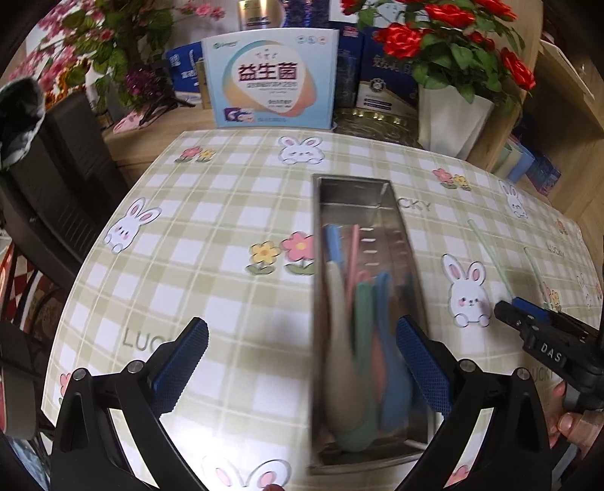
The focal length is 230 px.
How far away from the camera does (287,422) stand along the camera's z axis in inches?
5.95

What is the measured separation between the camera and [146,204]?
0.289 metres

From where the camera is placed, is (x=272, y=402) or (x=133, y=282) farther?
(x=133, y=282)

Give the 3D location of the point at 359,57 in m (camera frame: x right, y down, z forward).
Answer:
(0.153, -0.499, 0.431)

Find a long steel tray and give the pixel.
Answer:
(410, 242)

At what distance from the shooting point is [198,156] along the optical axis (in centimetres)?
35.6

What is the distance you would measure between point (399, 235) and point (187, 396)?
25.6 centimetres

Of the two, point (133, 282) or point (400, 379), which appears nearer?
point (400, 379)

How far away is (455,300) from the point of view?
213 millimetres

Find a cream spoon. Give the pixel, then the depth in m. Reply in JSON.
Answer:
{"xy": [340, 340], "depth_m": 0.172}

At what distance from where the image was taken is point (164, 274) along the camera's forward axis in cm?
22.5

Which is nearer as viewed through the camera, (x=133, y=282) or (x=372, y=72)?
(x=133, y=282)

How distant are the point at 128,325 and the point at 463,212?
18.56 inches

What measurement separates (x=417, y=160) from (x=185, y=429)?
1.656 ft

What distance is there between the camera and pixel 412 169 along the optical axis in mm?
346

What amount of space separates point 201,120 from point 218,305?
21.36 inches

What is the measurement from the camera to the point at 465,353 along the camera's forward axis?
17.8 centimetres

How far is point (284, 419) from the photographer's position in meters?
0.153

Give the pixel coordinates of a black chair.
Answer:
[57,181]

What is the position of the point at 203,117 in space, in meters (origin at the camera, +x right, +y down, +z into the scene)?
(-0.271, -0.374, 0.530)
